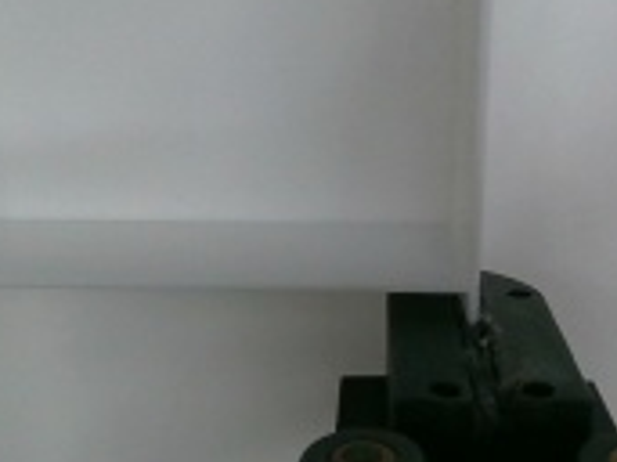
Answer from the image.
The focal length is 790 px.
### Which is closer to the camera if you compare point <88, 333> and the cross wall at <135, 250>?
The cross wall at <135, 250>, I think.

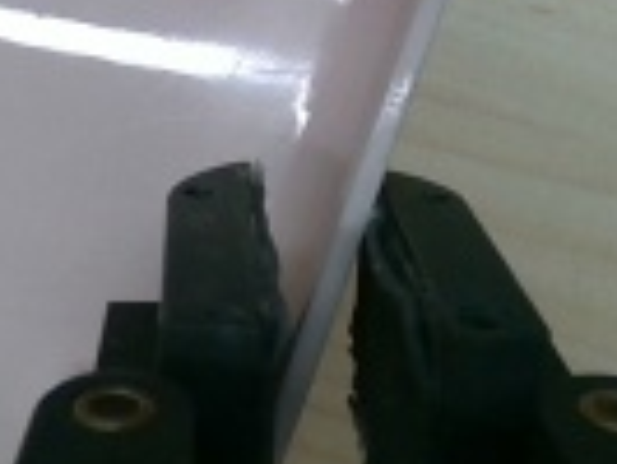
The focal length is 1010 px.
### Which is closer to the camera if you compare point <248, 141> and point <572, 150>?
Point <248, 141>, I think.

